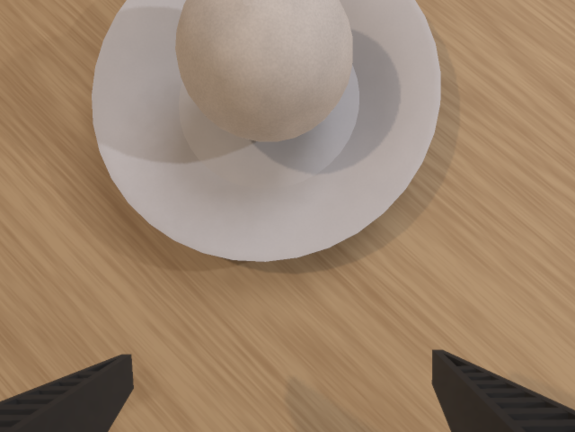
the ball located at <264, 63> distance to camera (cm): 14.6
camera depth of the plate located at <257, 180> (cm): 20.4
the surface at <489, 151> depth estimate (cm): 19.7
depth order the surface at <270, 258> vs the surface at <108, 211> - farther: surface at <108, 211>
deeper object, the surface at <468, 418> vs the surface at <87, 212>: surface at <87, 212>
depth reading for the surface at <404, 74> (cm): 19.2
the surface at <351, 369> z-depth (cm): 19.1
